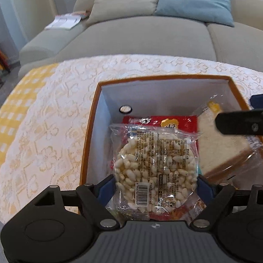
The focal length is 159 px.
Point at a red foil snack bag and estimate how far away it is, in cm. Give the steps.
Pixel: (182, 123)
Endpoints: (133, 124), (197, 124)
Apparent size = 197 - 133 = 64 px
Actual size: about 9.8 cm
Depth = focal length * actual size / apparent size = 159 * 9.8 / 64 = 24.3 cm
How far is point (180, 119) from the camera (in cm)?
24.6
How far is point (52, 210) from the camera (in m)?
0.060
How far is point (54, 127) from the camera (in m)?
0.326
